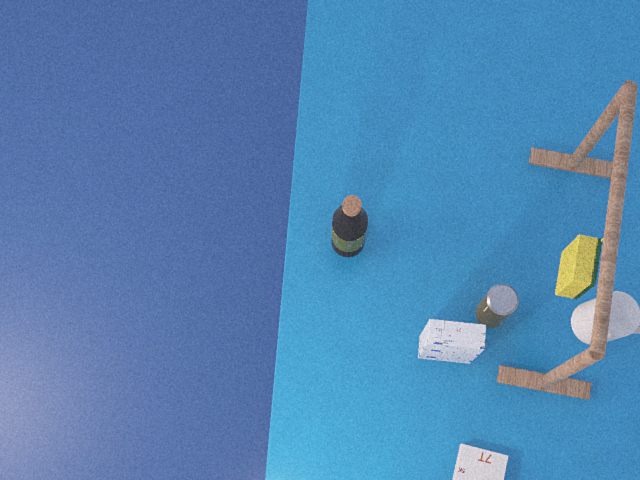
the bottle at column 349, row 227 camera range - 1.7 meters
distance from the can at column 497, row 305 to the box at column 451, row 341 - 0.1 meters
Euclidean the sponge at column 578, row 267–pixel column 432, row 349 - 0.3 meters
